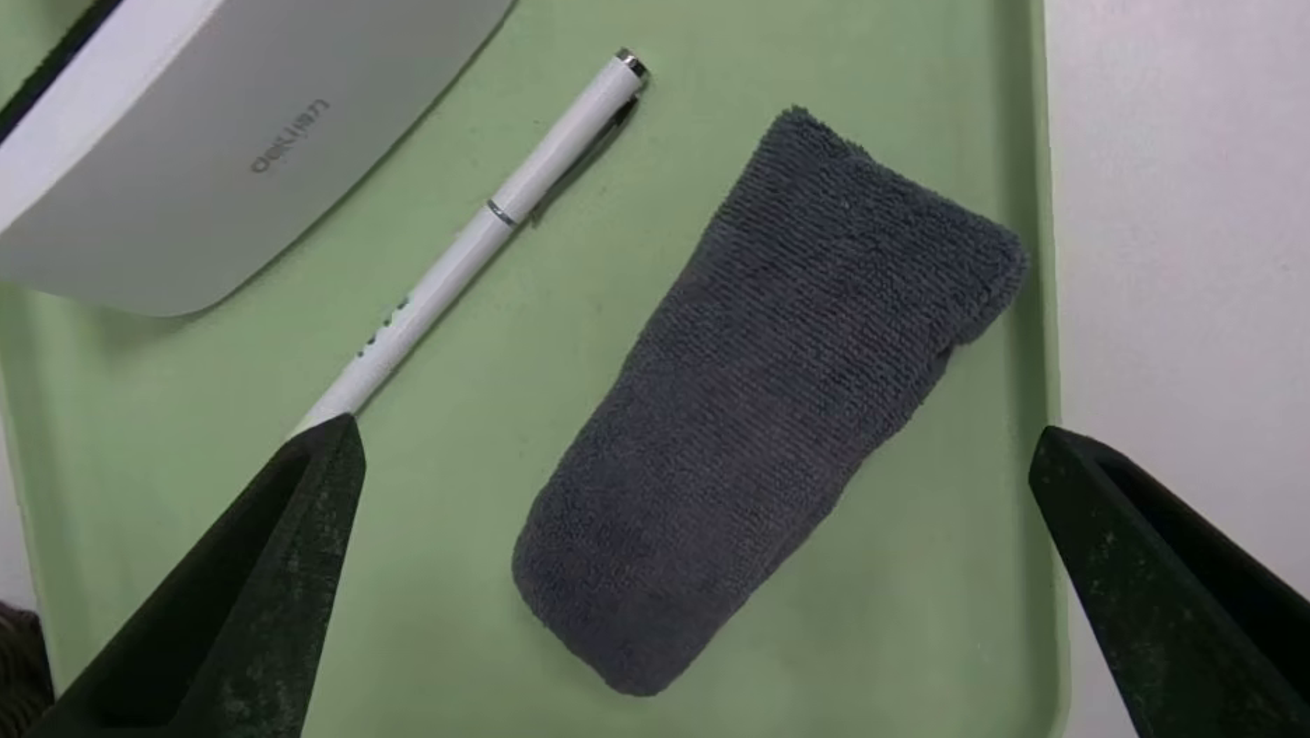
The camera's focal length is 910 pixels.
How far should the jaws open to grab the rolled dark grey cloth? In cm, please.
roughly 5.2 cm
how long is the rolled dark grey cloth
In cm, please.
roughly 11.6 cm
